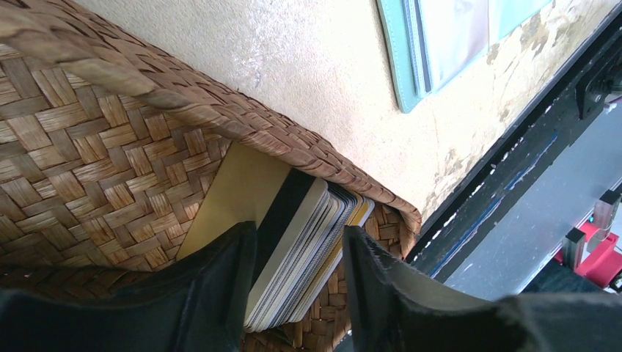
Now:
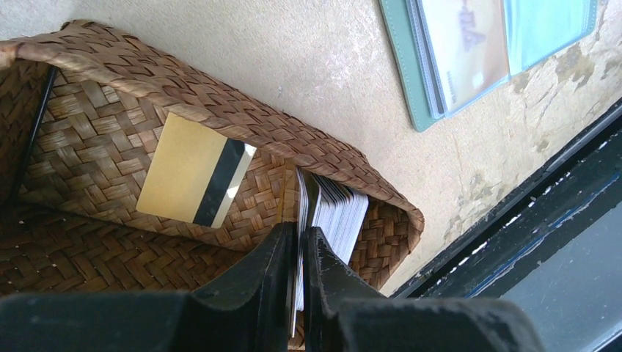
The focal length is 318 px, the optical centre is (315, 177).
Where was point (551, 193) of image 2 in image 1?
[507, 159]
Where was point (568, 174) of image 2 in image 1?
[521, 139]
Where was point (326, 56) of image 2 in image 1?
[309, 32]
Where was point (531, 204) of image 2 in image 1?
[492, 171]
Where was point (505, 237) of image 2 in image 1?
[471, 205]
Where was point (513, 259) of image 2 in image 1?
[476, 224]
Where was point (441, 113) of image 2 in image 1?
[428, 91]
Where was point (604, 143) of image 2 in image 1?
[549, 107]
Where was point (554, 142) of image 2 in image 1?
[513, 110]
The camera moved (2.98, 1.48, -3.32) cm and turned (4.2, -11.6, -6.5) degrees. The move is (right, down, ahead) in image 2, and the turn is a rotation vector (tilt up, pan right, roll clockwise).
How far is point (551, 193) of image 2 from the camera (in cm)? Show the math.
Same point in image 1: (507, 159)
Lens distortion: small
Corrected for the turn = (507, 159) rotated by (-4.2, 11.6, 6.5) degrees = (608, 211)
Disparity in x = 608 − 551 = 57 px
Pixels from centre = 608 − 315 = 293 px
Depth = (focal length × move right − pixels from centre × move ahead) ÷ disparity = (318 × 2.98 − 293 × (-3.32)) ÷ 57 = (947.64 − (-972.76)) ÷ 57 = 1920.4 ÷ 57 = 33.7 cm
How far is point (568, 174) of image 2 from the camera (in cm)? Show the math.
Same point in image 1: (521, 139)
Lens distortion: small
Corrected for the turn = (521, 139) rotated by (-4.2, 11.6, 6.5) degrees = (629, 190)
Disparity in x = 629 − 568 = 61 px
Pixels from centre = 629 − 315 = 314 px
Depth = (focal length × move right − pixels from centre × move ahead) ÷ disparity = (318 × 2.98 − 314 × (-3.32)) ÷ 61 = (947.64 − (-1042.48)) ÷ 61 = 1990.12 ÷ 61 = 32.6 cm
